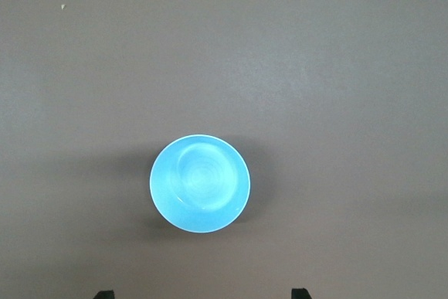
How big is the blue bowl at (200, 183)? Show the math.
Actual size ≈ 12.3 cm
Opposite edges: (150, 183), (249, 183)
Apparent size = 249 − 150 = 99 px
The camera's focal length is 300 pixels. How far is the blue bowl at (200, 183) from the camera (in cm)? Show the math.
Depth = focal length × actual size / apparent size = 300 × 12.3 / 99 = 37.3 cm
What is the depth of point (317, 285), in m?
0.434
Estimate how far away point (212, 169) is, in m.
0.398
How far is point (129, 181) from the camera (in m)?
0.403
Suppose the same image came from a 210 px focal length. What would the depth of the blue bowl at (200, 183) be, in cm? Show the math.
Depth = focal length × actual size / apparent size = 210 × 12.3 / 99 = 26.1 cm
